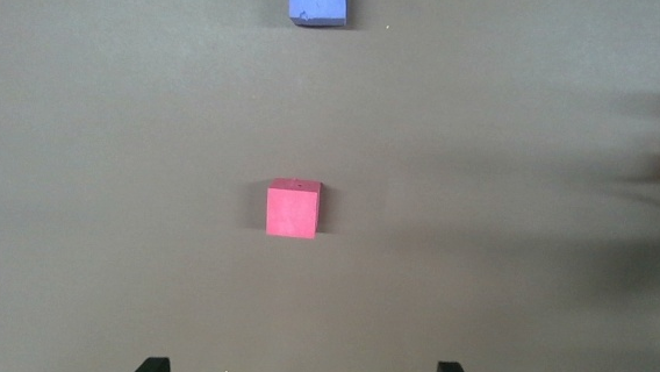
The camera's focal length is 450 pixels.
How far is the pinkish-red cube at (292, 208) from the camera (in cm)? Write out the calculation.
Physical size ≈ 6.0 cm
Endpoints: (267, 206), (317, 210)
Size in pixels = sqrt((317 - 267)^2 + (210 - 206)^2) = 50 px
Depth = focal length * physical size / size in pixels = 450 * 6.0 / 50 = 54.0 cm
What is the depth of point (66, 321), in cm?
66.3
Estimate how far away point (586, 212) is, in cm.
59.4
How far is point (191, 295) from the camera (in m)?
0.645
